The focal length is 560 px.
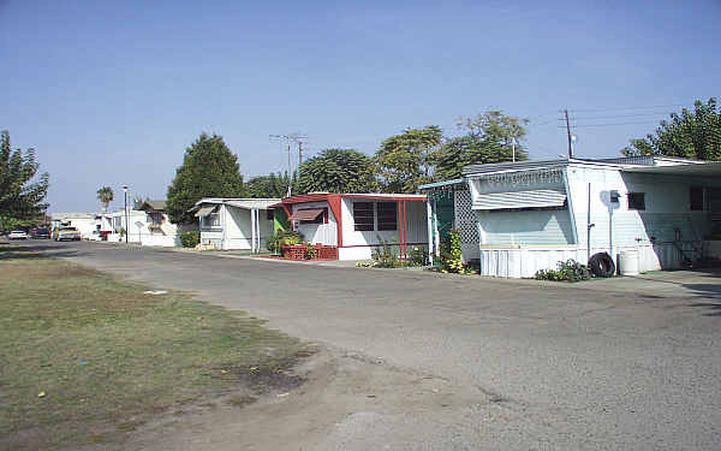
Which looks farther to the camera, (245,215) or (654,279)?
(245,215)

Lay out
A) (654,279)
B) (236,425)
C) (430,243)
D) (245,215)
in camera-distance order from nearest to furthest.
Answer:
1. (236,425)
2. (654,279)
3. (430,243)
4. (245,215)

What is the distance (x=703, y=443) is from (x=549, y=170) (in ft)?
38.9

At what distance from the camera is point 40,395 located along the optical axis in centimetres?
520

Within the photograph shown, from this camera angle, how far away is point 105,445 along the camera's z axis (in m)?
4.08

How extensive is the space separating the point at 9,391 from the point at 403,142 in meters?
37.5

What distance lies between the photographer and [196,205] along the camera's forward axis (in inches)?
1574

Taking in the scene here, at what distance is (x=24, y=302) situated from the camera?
37.3 ft

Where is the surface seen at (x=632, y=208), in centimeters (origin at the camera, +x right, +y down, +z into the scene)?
(774, -48, 1596)

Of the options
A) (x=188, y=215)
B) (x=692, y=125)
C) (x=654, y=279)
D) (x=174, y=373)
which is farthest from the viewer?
(x=188, y=215)

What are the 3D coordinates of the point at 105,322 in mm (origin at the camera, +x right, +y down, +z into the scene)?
(-4118, 1570, 9047)

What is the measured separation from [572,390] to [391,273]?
12938 mm

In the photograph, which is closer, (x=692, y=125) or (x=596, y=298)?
(x=596, y=298)

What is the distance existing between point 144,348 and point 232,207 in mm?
30246

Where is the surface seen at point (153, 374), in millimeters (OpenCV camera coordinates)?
(-2192, 1576, 5934)

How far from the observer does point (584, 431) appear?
4.16 metres

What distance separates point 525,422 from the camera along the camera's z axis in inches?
172

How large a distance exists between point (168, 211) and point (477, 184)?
33685 mm

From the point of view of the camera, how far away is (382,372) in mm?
5992

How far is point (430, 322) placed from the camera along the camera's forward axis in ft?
29.0

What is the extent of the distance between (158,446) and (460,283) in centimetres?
1128

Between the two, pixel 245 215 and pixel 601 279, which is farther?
pixel 245 215

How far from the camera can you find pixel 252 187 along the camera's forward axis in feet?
229
